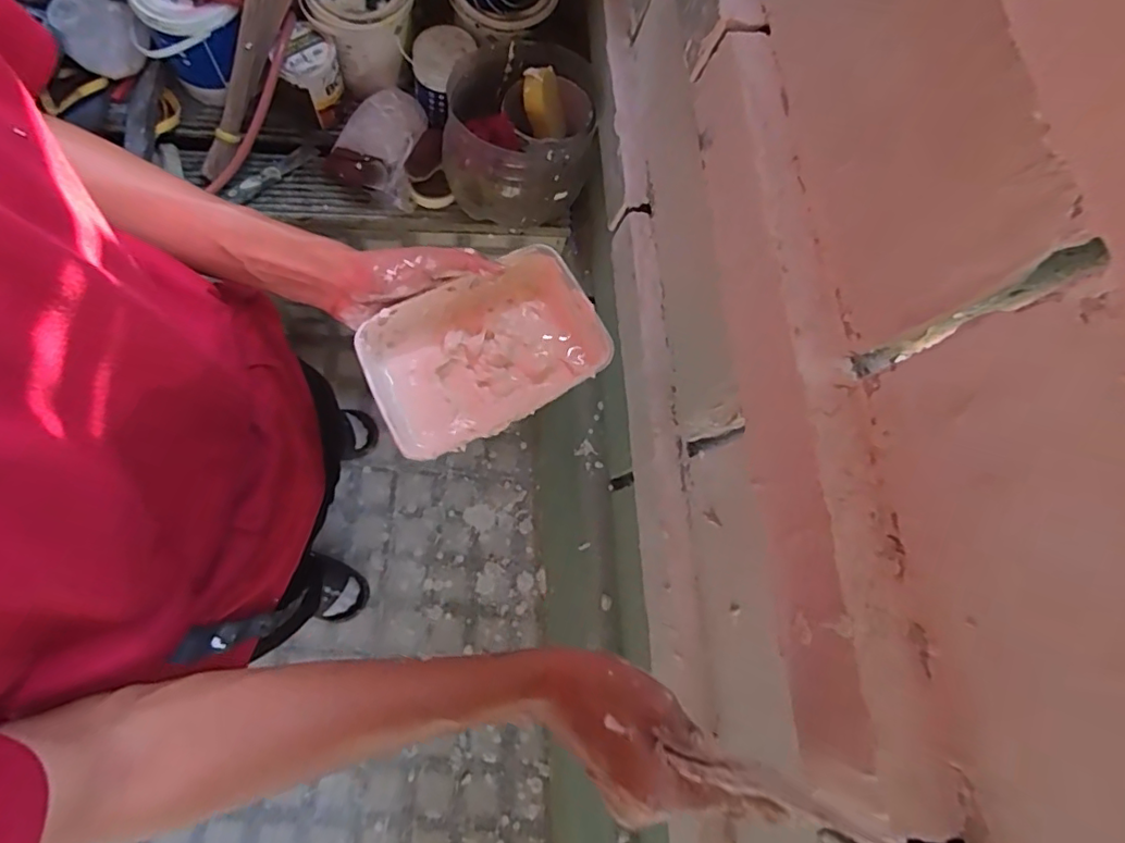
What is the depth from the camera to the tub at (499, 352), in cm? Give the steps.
Opposite edges: (375, 401), (593, 304)
Actual span parallel to the image plane ≈ 17.7 cm
Span in pixels = √((593 - 375)² + (401 - 304)²) = 239 px
Focal length ≈ 610 px
Depth = focal length · actual span / span in pixels = 610 · 17.7 / 239 = 45.2 cm
